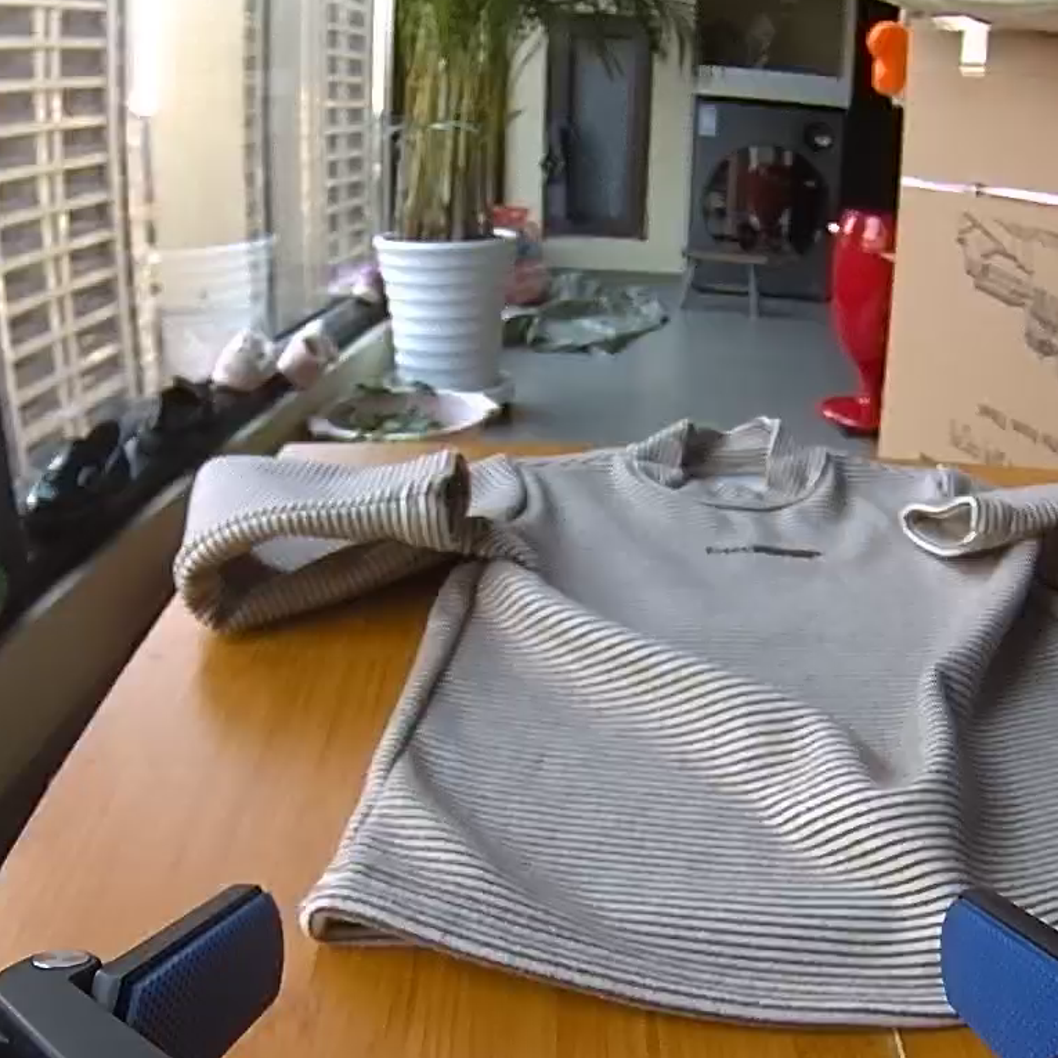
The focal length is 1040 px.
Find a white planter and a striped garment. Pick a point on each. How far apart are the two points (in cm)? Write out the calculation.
White planter: at (447, 285), depth ≈ 209.8 cm
Striped garment: at (739, 697), depth ≈ 34.5 cm
Difference in the image plane ≈ 87.3 cm
Depth difference = 209.8 - 34.5 = 175.3 cm
Total distance = √(difference in the image plane² + depth difference²) = √(87.3² + 175.3²) = 195.8 cm
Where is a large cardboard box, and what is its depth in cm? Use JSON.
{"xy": [1054, 248], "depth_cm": 92.1}
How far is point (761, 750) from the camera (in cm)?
33.3
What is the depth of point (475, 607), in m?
0.427
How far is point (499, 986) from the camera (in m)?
0.262
